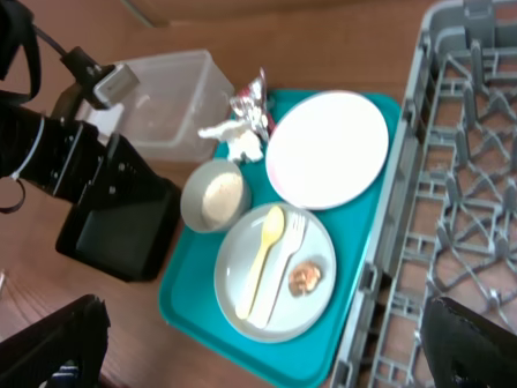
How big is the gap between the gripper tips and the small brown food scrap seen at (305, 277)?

40.3 cm

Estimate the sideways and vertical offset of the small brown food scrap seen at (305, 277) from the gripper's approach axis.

5.0 cm right and 24.6 cm down

